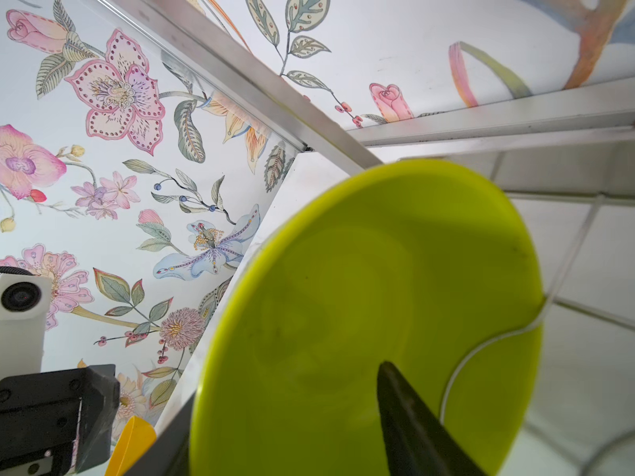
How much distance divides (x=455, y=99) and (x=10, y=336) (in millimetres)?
413

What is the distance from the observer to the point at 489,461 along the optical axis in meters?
0.097

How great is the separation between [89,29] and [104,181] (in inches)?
8.79

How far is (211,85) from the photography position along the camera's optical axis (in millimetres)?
474

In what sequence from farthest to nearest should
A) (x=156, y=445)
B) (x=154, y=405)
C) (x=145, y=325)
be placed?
(x=154, y=405) > (x=145, y=325) > (x=156, y=445)

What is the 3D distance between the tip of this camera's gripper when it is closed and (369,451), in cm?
4.2

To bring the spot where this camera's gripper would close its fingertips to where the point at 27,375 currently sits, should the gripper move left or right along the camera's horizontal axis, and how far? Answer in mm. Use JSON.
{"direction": "left", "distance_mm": 208}

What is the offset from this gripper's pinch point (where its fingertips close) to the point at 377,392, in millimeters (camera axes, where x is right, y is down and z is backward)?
(29, 5, -3)

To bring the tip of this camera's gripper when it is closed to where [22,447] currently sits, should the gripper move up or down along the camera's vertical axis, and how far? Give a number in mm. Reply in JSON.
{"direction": "down", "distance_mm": 91}

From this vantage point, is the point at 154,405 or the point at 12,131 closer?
the point at 12,131

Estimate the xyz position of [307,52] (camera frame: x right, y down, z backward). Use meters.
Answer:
(-0.013, -0.202, -0.301)

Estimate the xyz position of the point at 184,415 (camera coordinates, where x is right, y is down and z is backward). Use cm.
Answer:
(-3.5, 4.3, -6.8)

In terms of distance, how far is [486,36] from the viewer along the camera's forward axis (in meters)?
0.183

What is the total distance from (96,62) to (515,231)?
58.7 cm

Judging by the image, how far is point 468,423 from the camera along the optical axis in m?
0.103

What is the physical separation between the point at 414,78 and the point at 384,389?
257 millimetres

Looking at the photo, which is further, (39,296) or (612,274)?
(39,296)

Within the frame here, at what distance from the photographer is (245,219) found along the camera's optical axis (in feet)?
1.850

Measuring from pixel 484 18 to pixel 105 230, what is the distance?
586 mm

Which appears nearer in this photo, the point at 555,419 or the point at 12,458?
the point at 555,419

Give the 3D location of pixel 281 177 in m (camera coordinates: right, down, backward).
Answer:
(-0.081, -0.126, -0.574)

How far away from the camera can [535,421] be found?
4.62 inches

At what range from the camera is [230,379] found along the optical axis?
2.82 inches

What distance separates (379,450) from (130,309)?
571mm

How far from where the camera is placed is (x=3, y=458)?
0.172 meters

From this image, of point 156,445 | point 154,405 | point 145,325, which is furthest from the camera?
point 154,405

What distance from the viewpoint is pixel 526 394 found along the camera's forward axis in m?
0.095
